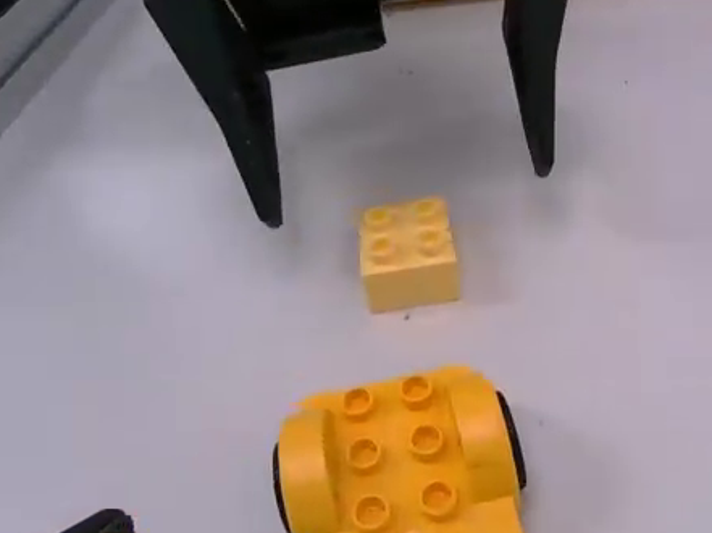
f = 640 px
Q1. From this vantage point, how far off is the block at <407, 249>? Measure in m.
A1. about 0.211 metres

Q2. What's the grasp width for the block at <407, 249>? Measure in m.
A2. about 0.031 metres

